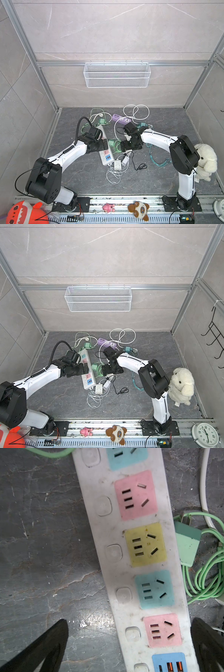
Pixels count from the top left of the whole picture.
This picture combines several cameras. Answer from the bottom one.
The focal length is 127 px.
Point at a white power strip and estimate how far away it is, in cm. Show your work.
Location: (125, 565)
Edges: (100, 567), (178, 554)
Size in pixels = sqrt((178 - 100)**2 + (567 - 554)**2) = 79 px
Actual size ~ 7.6 cm
Distance from the camera = focal length * actual size / size in pixels = 127 * 7.6 / 79 = 12.2 cm
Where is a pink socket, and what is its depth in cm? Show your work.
Location: (162, 629)
Edges: (146, 633), (179, 629)
Size in pixels = sqrt((179 - 146)**2 + (633 - 629)**2) = 33 px
Actual size ~ 3.4 cm
Distance from the camera = focal length * actual size / size in pixels = 127 * 3.4 / 33 = 13.1 cm
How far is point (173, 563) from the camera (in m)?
0.120
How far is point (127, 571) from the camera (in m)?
0.126
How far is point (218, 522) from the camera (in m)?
0.175
